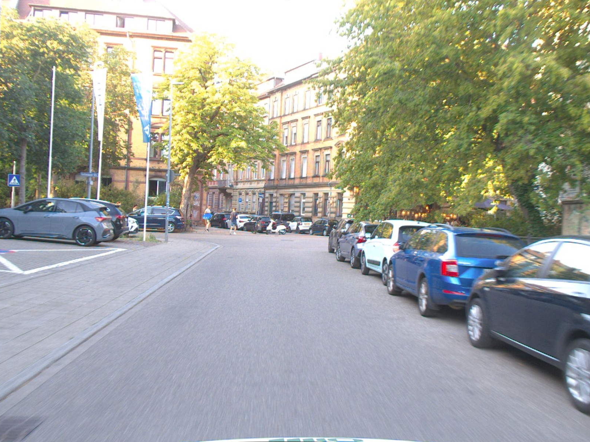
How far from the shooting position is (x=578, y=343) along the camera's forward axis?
5.56 metres

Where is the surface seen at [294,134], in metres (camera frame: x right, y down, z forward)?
(-0.10, -9.18, 65.99)

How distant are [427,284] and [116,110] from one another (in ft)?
122

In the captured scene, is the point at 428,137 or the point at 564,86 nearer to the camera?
the point at 564,86

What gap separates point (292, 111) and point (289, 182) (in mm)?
7555

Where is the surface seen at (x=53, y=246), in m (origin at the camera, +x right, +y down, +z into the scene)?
(-8.23, 0.83, 20.15)

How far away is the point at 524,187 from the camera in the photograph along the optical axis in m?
18.1

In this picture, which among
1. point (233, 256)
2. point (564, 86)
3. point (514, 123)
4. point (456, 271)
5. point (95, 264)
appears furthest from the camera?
point (233, 256)

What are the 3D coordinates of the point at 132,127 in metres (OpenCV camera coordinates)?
(-11.79, -6.46, 42.87)

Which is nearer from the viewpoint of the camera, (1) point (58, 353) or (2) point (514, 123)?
(1) point (58, 353)

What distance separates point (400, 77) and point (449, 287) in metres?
7.44

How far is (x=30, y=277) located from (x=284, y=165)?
55795 mm

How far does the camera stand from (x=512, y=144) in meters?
15.7

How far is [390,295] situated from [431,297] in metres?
2.98

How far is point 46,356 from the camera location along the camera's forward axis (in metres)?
6.35

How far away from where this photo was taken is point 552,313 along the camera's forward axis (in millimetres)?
5907

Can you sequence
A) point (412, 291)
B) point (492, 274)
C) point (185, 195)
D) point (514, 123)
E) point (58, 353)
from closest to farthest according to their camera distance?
1. point (58, 353)
2. point (492, 274)
3. point (412, 291)
4. point (514, 123)
5. point (185, 195)

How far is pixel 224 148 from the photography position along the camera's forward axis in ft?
130

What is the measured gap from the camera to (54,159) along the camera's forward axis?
3015cm

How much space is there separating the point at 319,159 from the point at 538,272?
181ft

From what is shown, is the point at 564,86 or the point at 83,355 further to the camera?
the point at 564,86

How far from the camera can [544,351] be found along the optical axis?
20.9 feet

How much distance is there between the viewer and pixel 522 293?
6.55 meters
